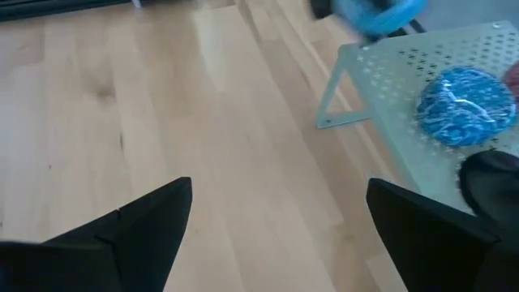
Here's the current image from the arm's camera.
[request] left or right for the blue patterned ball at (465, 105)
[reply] Right.
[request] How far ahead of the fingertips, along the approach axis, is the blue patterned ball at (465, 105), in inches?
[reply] Roughly 3.9 in.
